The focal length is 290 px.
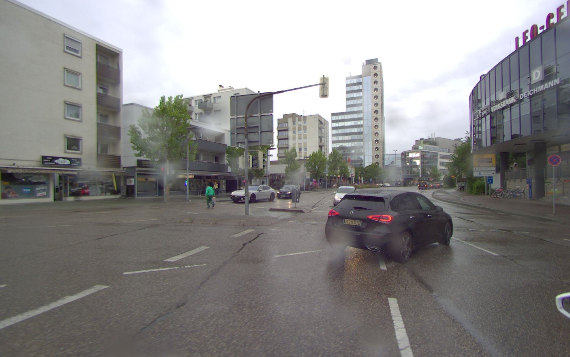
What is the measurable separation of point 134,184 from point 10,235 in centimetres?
2327

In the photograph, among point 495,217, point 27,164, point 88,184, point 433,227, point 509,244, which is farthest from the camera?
point 495,217

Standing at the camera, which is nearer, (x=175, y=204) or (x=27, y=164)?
(x=175, y=204)

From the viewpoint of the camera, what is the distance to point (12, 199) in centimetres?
2005

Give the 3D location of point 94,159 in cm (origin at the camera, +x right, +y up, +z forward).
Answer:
(-1788, 187, 2710)

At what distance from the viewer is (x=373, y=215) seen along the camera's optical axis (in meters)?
5.51

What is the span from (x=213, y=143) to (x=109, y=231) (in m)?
32.9

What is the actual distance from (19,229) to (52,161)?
64.4ft

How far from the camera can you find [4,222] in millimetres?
9384

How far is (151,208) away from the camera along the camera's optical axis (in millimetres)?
15000

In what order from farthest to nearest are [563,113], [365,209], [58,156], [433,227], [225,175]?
[225,175], [58,156], [563,113], [433,227], [365,209]

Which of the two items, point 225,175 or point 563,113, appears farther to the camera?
point 225,175

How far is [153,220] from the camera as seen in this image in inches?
417

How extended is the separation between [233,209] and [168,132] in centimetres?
1499

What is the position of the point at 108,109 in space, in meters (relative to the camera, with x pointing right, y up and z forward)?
(-18.01, 6.83, 29.44)

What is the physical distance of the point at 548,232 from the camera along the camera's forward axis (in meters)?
9.85

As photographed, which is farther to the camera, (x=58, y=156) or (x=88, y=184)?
(x=88, y=184)

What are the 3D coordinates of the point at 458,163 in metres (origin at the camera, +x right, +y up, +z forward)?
(27.87, 2.65, 47.64)

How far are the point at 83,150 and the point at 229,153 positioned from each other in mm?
17504

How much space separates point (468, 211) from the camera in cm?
3895

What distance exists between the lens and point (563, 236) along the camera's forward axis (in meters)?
9.17

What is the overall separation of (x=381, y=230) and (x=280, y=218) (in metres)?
7.09

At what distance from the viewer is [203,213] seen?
1225 cm
